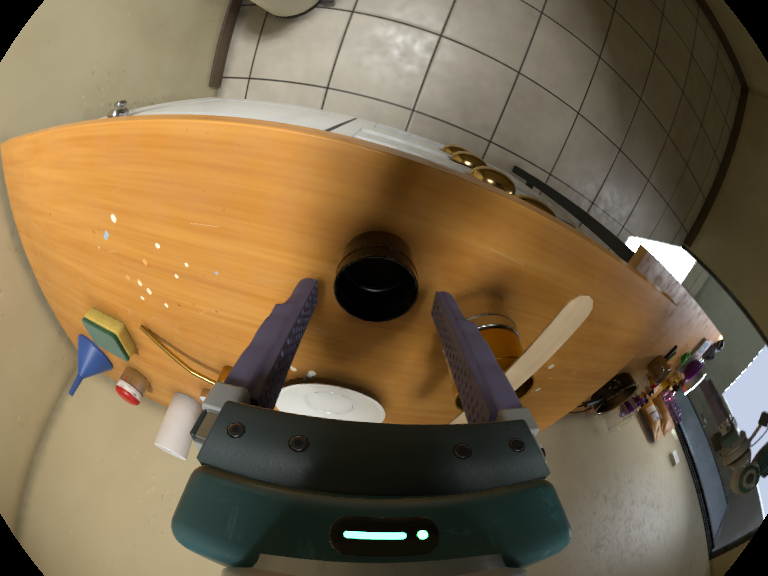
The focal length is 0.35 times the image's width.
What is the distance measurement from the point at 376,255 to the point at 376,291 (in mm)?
64

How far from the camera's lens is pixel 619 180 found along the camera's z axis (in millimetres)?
919

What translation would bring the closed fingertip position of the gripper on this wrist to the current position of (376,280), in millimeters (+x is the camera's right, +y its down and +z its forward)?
(-1, -12, 44)

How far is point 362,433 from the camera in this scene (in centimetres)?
5.5

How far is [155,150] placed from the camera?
0.134 meters

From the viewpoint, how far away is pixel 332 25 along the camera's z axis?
0.621m

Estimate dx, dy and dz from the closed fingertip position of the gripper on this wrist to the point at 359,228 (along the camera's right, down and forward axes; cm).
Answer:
(-1.2, -4.7, 1.6)

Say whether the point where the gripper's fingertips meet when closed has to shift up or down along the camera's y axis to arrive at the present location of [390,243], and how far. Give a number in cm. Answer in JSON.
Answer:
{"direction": "up", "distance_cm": 3.4}

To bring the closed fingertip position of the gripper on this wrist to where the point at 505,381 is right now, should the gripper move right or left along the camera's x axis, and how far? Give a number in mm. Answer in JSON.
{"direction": "right", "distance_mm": 51}

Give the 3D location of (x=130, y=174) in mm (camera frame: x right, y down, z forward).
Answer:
(-218, -98, 142)

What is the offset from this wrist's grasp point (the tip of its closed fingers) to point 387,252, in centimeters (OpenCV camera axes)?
(0.7, -2.7, -0.6)

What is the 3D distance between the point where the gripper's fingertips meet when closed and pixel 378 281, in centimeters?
4.6

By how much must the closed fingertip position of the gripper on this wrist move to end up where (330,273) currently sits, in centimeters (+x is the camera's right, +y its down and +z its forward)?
(-3.7, -1.7, 4.1)

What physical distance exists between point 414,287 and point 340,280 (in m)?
0.054

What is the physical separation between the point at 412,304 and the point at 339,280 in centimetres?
5.5

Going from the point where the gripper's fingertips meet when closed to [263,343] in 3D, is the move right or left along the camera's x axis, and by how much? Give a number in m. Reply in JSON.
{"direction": "left", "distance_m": 0.042}

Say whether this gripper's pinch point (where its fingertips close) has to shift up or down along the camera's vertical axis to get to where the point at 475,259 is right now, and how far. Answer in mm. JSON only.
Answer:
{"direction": "up", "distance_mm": 28}

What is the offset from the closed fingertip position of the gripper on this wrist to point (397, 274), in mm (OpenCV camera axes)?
(16, -16, 40)

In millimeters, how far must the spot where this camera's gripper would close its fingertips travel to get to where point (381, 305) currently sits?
37

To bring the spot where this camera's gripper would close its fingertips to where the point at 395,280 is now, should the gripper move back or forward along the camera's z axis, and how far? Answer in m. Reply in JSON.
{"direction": "forward", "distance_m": 0.044}
